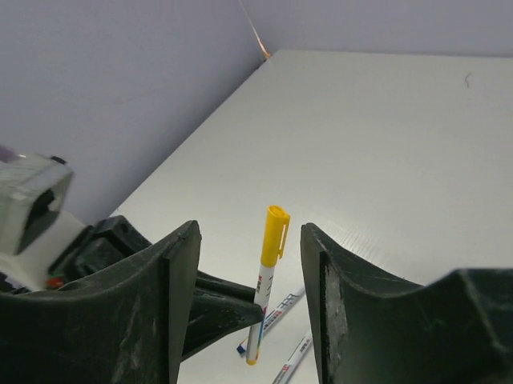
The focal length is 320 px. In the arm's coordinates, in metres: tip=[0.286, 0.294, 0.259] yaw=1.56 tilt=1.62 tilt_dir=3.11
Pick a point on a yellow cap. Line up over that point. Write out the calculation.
Yellow cap: pixel (278, 219)
Going straight down, the gripper lands at: (363, 358)
Error right in the picture ≈ -0.002 m
Error up in the picture ≈ 0.028 m
Picture right, in the arm's axes = (cos(yaw), sin(yaw)) = (cos(1.56), sin(1.56)) = (0.011, 1.000)
Picture up, in the arm's axes = (-sin(yaw), cos(yaw)) = (-1.000, 0.011)
Move = error right × picture right + error up × picture up = -0.002 × (0.011, 1.000) + 0.028 × (-1.000, 0.011) = (-0.028, -0.002) m
Goal = tip + move = (0.286, 0.294) + (-0.028, -0.002) = (0.258, 0.292) m
Length of the move = √((-0.028)² + (-0.002)²) = 0.028 m
Lined up before moving (within 0.02 m)? 0.028 ≥ 0.02, so no
